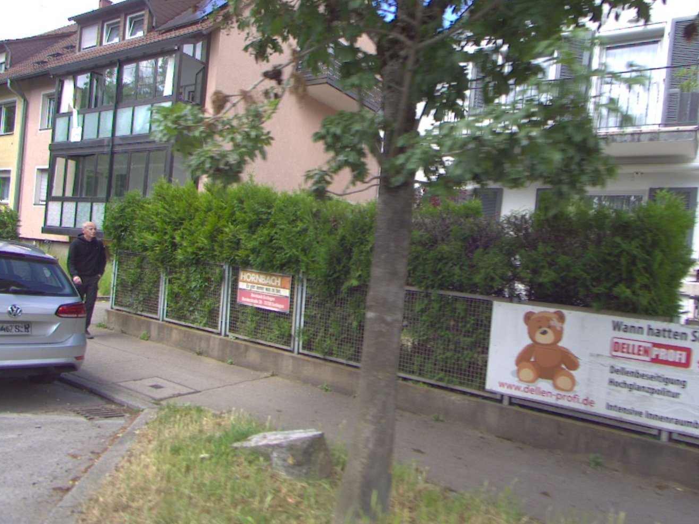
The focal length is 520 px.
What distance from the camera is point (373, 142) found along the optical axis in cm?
241

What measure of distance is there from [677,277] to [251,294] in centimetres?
516

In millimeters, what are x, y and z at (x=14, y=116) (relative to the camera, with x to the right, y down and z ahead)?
(-13435, -5596, 22162)

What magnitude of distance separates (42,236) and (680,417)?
2168cm

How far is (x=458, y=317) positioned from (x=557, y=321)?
1.06 m

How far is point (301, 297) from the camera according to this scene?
6.80 m

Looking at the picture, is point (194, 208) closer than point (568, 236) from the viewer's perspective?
No

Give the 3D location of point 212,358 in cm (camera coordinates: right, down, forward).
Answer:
(-199, 136, 767)

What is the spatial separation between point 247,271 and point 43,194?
677 inches

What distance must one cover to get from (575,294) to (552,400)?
103 centimetres

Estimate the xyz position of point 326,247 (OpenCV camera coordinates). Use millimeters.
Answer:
(-265, -165, 6305)

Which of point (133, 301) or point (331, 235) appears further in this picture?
point (133, 301)

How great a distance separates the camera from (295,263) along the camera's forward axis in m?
6.82

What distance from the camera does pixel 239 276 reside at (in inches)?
300

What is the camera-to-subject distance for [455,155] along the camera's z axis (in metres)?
2.04

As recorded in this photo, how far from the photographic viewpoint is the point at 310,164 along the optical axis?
1874cm

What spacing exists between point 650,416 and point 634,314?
863mm

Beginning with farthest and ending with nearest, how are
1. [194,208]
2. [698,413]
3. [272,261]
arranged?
[194,208] → [272,261] → [698,413]

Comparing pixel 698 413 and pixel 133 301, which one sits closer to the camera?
pixel 698 413

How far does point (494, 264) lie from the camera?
16.7 ft

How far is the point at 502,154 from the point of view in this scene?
197 cm

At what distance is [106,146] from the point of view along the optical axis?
16.5m

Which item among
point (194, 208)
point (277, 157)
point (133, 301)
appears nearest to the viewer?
point (194, 208)
